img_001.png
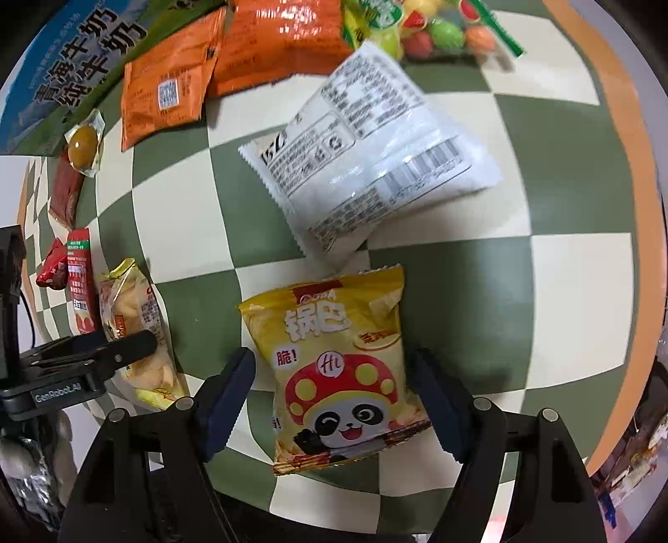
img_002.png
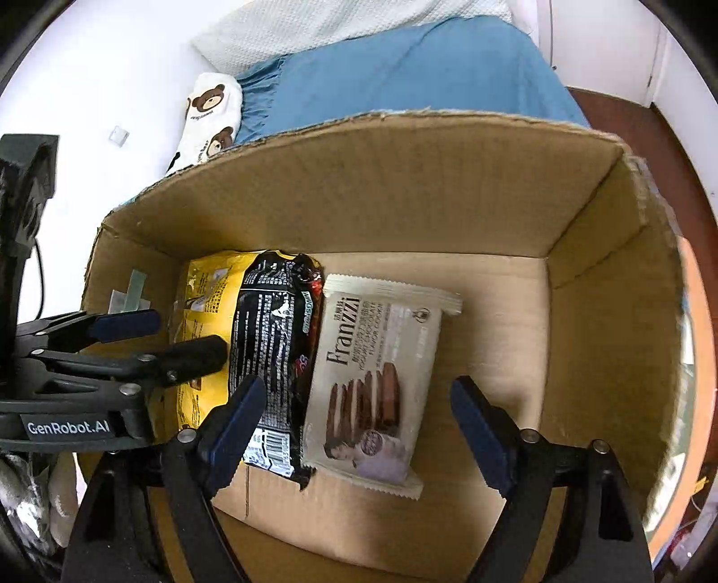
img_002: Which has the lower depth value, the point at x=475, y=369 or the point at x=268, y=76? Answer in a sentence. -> The closer one is the point at x=475, y=369.
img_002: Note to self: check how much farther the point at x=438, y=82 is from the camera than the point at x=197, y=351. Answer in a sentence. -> The point at x=438, y=82 is 45.8 centimeters farther back.
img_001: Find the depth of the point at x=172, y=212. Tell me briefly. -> Roughly 13.4 centimeters.
